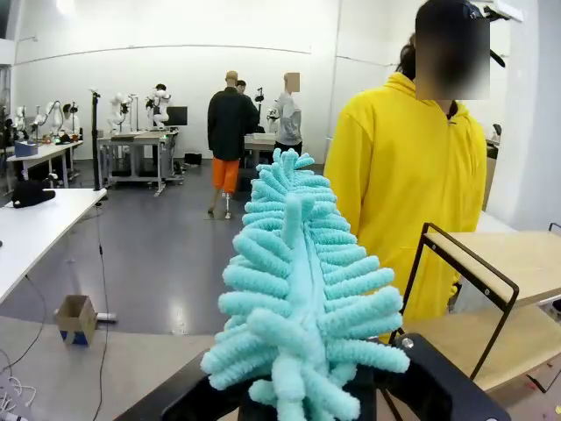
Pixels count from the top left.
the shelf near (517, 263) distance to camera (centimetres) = 41
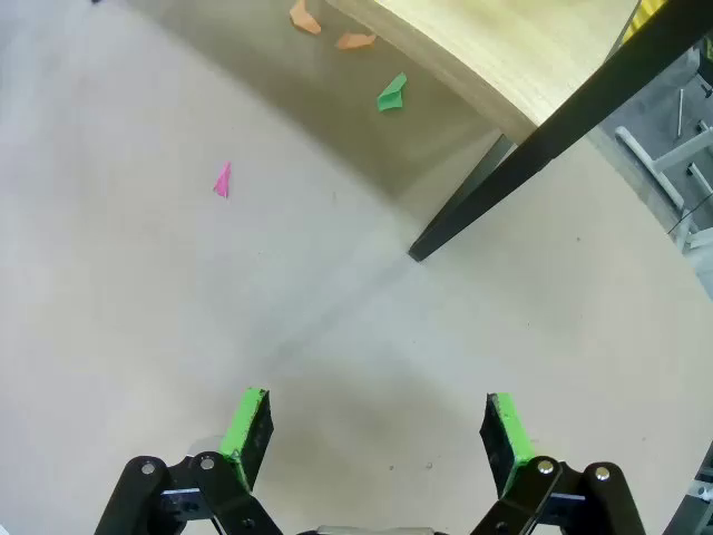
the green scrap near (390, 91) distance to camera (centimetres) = 27
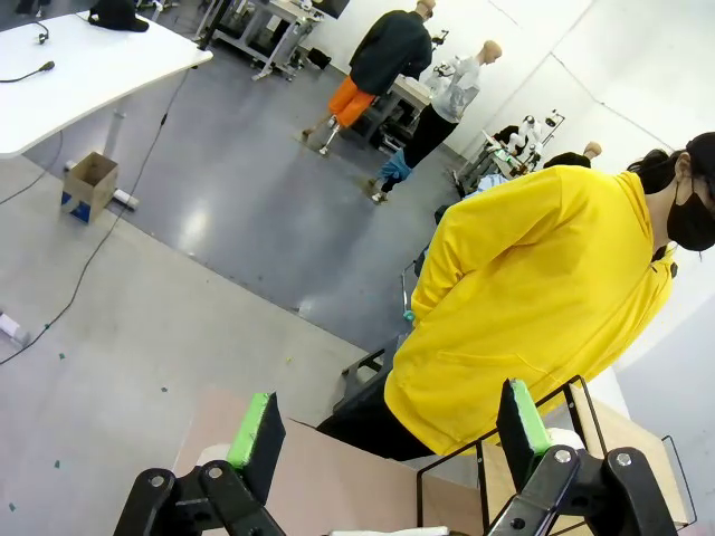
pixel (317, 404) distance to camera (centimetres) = 187
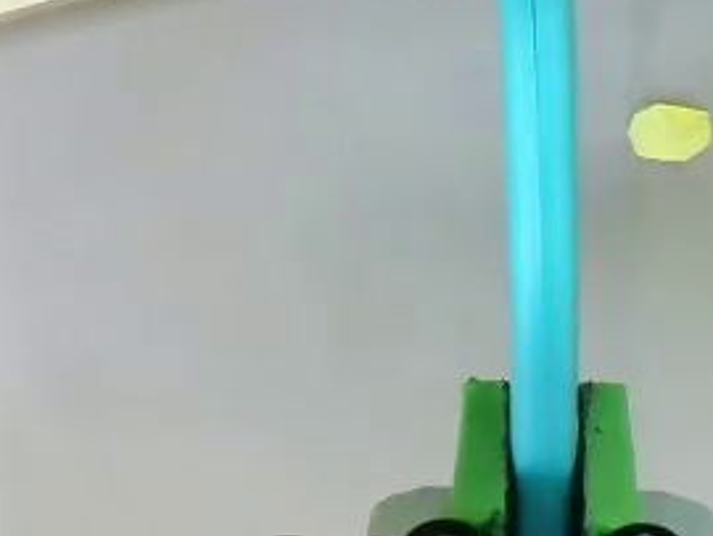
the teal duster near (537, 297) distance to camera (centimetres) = 12
